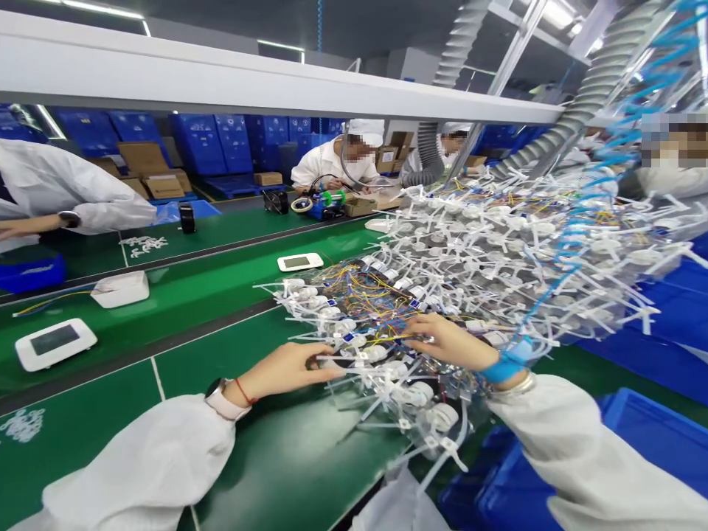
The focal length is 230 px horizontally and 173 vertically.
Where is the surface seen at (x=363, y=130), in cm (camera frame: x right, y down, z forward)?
(3.1, -80.3, 105.3)

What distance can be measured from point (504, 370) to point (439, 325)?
87 millimetres

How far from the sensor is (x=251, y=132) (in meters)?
3.847

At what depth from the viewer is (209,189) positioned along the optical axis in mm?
4207

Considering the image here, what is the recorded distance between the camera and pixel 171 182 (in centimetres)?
267.7

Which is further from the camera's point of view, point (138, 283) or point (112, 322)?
point (138, 283)

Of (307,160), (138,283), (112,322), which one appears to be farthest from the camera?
(307,160)

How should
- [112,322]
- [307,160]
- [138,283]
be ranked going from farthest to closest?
[307,160]
[138,283]
[112,322]

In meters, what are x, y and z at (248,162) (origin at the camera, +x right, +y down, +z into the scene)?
(-2.101, -2.720, 4.241)

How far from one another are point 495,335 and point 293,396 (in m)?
0.366

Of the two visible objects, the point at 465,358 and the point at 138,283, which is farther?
the point at 138,283

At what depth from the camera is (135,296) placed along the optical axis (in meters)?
0.453

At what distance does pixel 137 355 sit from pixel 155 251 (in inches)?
18.12

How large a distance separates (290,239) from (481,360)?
67.2 cm

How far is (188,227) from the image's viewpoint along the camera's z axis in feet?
2.433

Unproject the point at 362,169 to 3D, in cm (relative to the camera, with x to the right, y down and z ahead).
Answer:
(3.4, -74.2, 136.4)

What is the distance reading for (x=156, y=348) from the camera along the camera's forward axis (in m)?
0.366

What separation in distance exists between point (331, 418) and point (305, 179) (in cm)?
138.8

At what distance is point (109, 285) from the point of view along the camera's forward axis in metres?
0.452

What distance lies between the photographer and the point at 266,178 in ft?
11.042

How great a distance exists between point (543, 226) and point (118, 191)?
3.432 feet

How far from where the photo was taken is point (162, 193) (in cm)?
258.3
